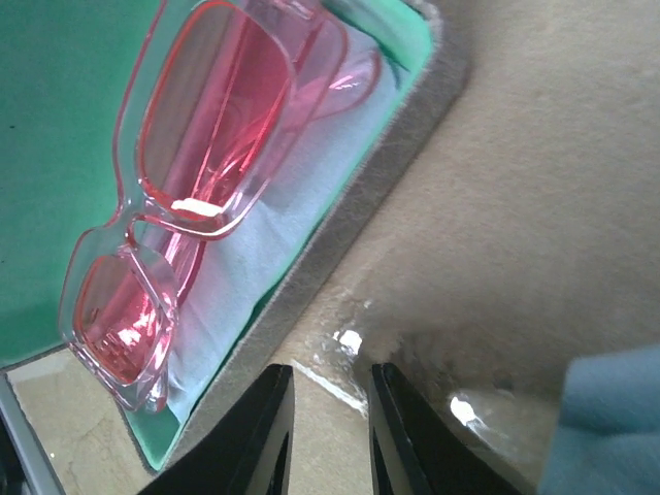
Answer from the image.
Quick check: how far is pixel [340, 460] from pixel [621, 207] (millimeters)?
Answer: 88 mm.
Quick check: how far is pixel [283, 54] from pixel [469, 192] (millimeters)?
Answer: 56 mm.
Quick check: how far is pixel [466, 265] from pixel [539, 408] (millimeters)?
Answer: 30 mm.
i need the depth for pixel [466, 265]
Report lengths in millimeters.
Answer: 84 mm.
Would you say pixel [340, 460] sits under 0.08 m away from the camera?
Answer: Nope.
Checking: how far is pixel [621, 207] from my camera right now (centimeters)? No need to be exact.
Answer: 7 cm.
